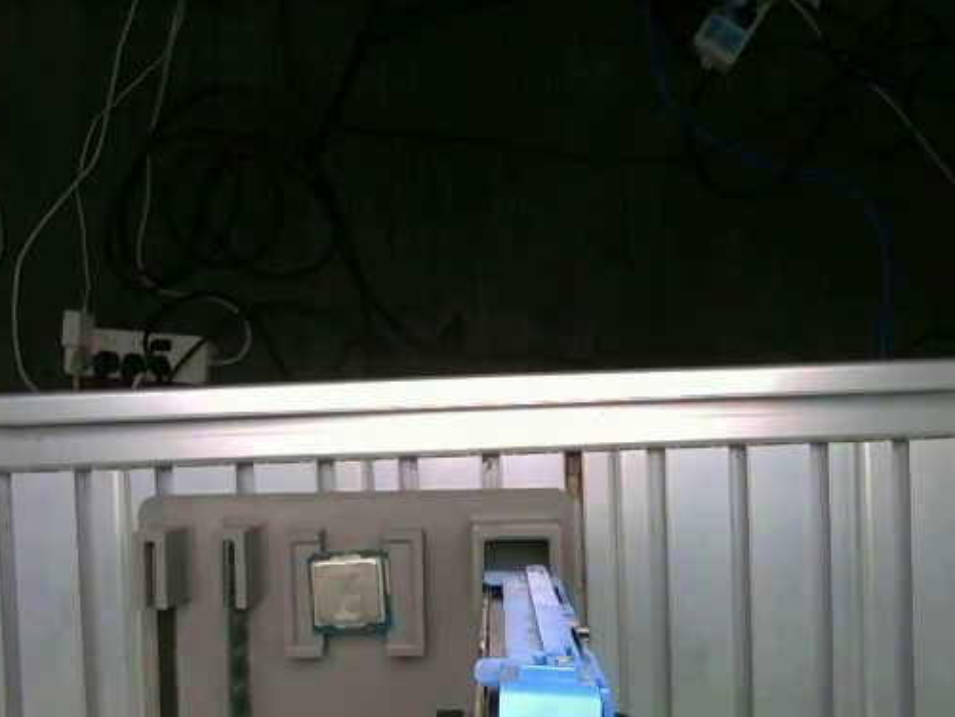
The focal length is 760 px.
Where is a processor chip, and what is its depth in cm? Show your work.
Pixel: (351, 595)
Endpoints: (349, 553), (349, 630)
Size in the image = 630 − 553 = 77 px
Physical size ≈ 3.5 cm
Distance = focal length × physical size ÷ size in the image = 760 × 3.5 ÷ 77 = 34.5 cm
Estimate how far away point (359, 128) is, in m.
1.18
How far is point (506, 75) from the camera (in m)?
1.18
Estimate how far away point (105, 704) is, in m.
0.36
